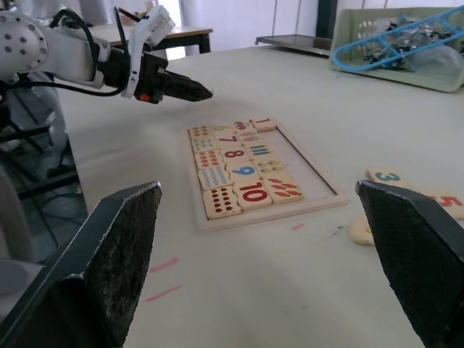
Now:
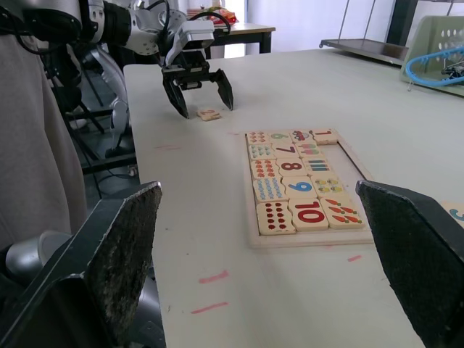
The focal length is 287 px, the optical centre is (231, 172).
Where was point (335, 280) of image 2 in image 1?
[281, 249]
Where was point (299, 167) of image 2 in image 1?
[242, 153]
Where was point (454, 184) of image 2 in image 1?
[379, 152]
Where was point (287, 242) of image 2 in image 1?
[234, 222]
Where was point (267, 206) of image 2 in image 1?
[213, 192]
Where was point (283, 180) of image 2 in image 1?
[227, 167]
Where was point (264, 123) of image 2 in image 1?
[207, 118]
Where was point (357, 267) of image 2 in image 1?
[299, 235]
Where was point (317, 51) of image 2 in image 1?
[253, 48]
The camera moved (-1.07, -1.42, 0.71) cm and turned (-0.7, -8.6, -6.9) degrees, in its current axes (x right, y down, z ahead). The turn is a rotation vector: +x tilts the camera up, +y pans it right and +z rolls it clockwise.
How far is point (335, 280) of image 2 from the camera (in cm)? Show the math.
Match in image 1: (281, 249)
Lens distortion: small
Corrected for the turn = (281, 249) rotated by (0.7, 8.6, 6.9) degrees = (317, 256)
Shift in y = 256 − 280 = -24 px
Pixels from centre = 256 − 172 = 84 px
Depth = (focal length × move down − pixels from centre × move ahead) ÷ shift = (287 × (-1.42) − 84 × 0.71) ÷ (-24) = (-407.54 − 59.64) ÷ (-24) = -467.18 ÷ (-24) = 19.5 cm
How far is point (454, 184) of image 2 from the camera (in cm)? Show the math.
Match in image 1: (379, 152)
Lens distortion: too large to triangulate
Depth by eye ≈ 26.7 cm
